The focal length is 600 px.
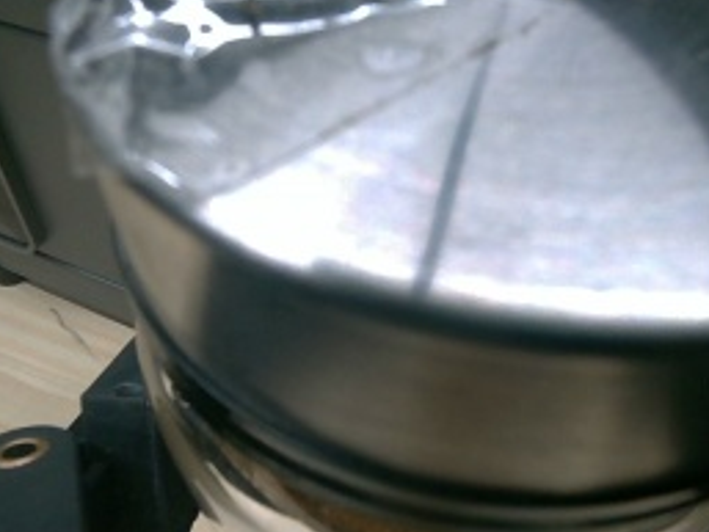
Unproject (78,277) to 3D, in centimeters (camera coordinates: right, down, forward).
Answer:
(-9.7, 0.4, 21.1)

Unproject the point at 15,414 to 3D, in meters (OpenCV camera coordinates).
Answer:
(-0.116, 0.051, 0.203)

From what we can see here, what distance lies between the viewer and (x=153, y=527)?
69 mm

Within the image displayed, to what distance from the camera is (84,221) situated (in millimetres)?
190

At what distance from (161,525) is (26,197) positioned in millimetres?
149

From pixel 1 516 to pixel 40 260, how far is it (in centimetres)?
17.9

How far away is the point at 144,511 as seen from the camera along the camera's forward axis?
6.9 centimetres

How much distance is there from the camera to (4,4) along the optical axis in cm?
14.1

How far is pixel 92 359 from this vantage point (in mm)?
221

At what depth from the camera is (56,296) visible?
241 mm

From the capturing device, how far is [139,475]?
0.229 ft

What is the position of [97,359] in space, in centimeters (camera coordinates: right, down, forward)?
(-9.5, 3.5, 22.1)

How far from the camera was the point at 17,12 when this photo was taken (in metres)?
0.141

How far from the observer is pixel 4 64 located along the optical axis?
15.2cm
